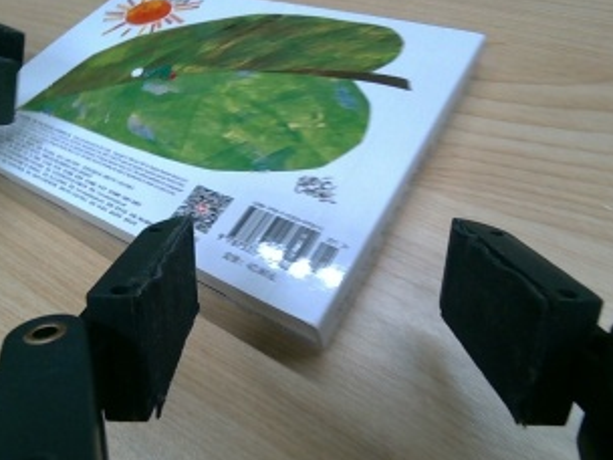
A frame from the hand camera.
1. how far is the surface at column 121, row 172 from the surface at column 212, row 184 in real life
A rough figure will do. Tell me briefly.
Straight line: 35mm.
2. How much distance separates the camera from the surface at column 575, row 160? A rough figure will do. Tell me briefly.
Approximately 148mm.
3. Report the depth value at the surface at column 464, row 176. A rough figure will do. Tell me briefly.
I'd say 148mm.
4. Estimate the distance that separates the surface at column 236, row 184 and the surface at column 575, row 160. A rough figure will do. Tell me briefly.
That's roughly 111mm.
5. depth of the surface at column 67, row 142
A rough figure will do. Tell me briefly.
Estimated at 159mm.
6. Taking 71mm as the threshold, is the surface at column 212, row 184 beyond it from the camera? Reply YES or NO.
YES.
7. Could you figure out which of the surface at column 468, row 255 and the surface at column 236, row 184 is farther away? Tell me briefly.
That's the surface at column 236, row 184.
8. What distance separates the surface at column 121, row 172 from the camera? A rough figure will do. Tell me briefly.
Roughly 147mm from the viewpoint.
